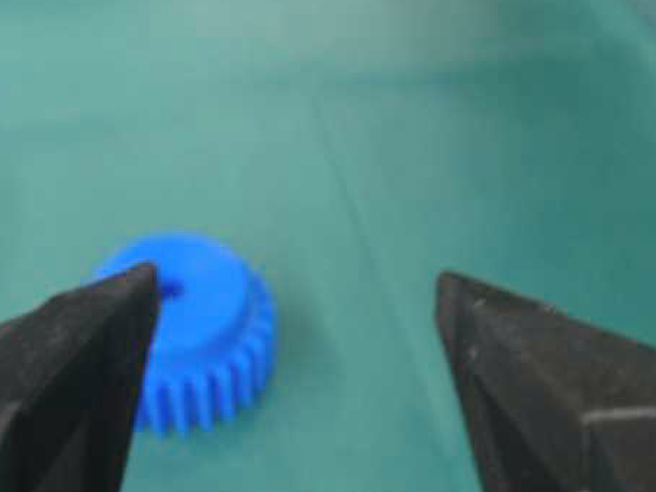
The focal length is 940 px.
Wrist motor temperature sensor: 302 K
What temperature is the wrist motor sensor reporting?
302 K
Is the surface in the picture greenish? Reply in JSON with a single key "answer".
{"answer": "yes"}
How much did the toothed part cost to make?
Can't tell from a photo.
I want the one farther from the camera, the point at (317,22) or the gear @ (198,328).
That would be the point at (317,22).
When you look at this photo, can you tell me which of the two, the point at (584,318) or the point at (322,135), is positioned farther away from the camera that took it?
Probably the point at (322,135).
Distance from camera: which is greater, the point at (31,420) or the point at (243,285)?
The point at (243,285), it's more distant.
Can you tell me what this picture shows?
A bright blue toothed gear sits on a green surface, with two dark gripper fingers at the lower left and right.
